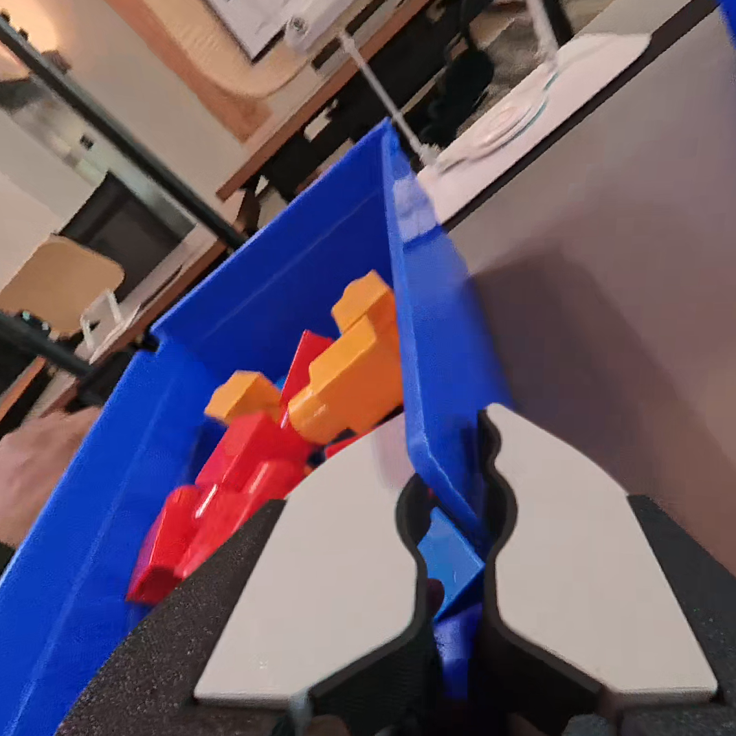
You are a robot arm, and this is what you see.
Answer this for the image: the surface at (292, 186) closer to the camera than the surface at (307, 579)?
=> No
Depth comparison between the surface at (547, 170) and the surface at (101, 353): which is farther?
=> The surface at (101, 353).
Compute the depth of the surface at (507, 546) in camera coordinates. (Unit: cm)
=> Roughly 7.9 cm.
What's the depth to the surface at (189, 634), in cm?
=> Close to 7.2 cm.
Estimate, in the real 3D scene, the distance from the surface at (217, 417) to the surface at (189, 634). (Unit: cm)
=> 24.1 cm
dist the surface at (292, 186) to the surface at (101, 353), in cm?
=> Around 80.5 cm, point to point.
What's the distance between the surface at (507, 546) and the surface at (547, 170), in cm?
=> ~36.5 cm
